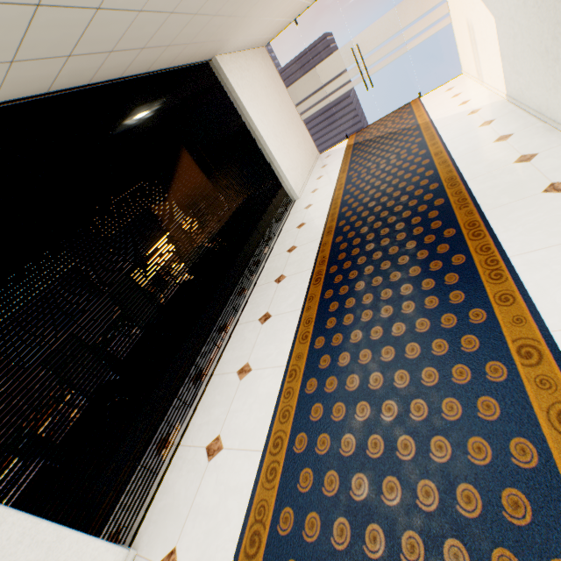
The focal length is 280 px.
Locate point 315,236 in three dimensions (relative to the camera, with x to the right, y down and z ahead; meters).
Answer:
(0.55, -0.70, 4.45)

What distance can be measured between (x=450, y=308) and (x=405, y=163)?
10.9 ft

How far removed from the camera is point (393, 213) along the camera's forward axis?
3635mm

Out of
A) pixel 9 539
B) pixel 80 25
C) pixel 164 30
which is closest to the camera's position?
pixel 9 539

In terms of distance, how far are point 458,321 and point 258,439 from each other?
1.77 meters

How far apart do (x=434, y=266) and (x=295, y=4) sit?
620 centimetres

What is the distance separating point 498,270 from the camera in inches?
85.1

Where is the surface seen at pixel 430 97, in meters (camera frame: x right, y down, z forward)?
(3.51, -4.26, 6.54)

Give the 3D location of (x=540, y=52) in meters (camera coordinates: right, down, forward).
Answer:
(2.72, -2.39, 2.93)

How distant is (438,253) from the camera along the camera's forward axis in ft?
8.68

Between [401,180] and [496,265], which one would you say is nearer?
[496,265]

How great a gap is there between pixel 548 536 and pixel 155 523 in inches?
97.1

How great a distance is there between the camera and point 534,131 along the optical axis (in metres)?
3.28

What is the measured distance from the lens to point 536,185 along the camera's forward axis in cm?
261

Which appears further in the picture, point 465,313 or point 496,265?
point 496,265

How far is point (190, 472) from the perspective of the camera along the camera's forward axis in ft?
7.75

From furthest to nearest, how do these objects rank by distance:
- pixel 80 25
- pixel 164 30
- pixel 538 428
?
pixel 164 30, pixel 80 25, pixel 538 428

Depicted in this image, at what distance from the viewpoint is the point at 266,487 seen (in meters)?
1.91

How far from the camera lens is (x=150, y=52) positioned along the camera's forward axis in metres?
3.19

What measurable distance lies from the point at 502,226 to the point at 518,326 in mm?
1125

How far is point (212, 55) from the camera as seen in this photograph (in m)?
4.88

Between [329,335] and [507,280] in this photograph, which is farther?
[329,335]

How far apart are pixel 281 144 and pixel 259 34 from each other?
6.86 feet
